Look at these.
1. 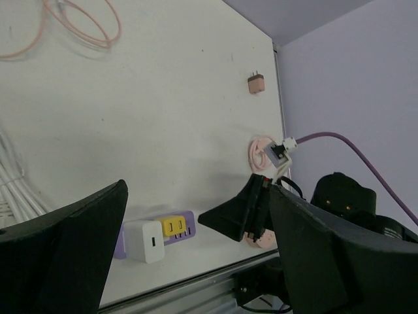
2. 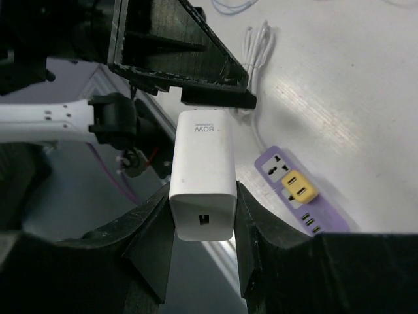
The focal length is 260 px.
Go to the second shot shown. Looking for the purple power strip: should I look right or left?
right

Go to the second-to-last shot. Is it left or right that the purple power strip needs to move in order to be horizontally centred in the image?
right

